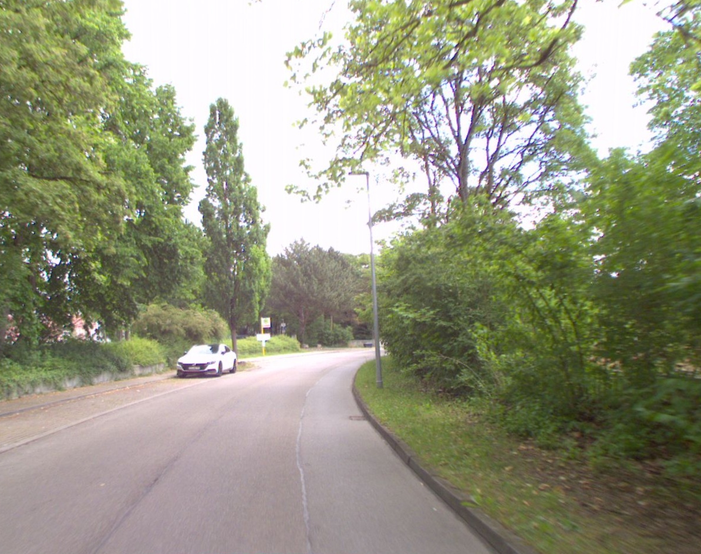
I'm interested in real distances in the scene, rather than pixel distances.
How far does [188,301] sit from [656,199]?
39.1 metres

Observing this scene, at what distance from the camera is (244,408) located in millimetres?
12518

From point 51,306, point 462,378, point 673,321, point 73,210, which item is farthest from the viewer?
point 51,306

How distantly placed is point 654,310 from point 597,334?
5.02 ft

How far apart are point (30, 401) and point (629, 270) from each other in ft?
42.3

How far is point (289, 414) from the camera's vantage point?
1169 cm

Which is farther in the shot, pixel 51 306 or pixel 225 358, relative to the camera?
pixel 225 358

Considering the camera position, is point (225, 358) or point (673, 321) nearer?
point (673, 321)

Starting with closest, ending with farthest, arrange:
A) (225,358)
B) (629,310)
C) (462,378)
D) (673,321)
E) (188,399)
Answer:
(673,321) → (629,310) → (462,378) → (188,399) → (225,358)

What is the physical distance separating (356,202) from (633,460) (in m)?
6.22

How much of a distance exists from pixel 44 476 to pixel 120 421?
4.46 metres

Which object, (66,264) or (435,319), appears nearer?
(435,319)

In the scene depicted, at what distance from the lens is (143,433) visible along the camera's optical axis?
29.2 ft

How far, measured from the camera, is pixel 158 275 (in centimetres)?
2009

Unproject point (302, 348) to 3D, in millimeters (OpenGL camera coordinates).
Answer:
(-5536, -7710, -61649)

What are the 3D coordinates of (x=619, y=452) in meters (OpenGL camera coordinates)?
(2.71, -1.84, -6.45)

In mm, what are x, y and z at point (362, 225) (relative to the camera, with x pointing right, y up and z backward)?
(200, 1523, -18247)

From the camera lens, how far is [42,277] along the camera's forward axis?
21.3 meters

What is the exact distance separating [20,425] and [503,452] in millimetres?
8033

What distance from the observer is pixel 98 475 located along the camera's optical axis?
19.4ft

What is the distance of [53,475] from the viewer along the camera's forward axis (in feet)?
18.9

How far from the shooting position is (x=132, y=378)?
21.6m

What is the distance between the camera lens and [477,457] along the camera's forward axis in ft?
21.4
